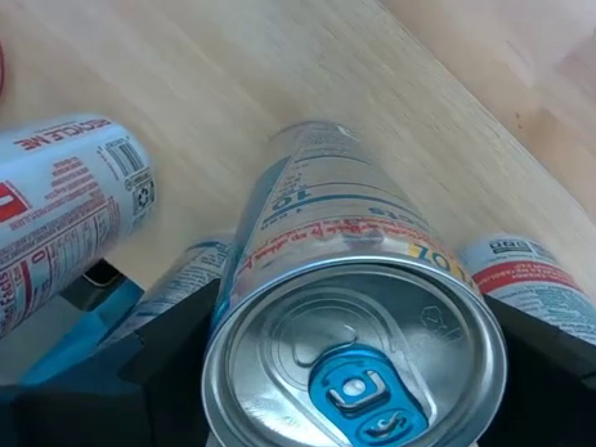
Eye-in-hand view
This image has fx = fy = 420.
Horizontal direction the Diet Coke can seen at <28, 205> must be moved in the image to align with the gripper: right.
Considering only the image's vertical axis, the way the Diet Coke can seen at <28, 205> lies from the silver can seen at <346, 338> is up.
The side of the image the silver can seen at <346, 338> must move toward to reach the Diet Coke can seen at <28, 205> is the left.
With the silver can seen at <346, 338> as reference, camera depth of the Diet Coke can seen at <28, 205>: farther.
